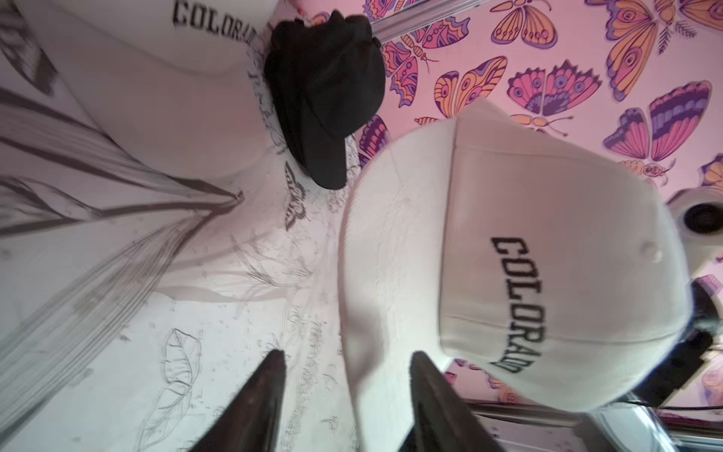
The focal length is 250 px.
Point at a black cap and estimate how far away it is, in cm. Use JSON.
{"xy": [325, 61], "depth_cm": 29.6}
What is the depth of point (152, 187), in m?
0.18
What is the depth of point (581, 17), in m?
0.52
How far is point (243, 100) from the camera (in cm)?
27.8
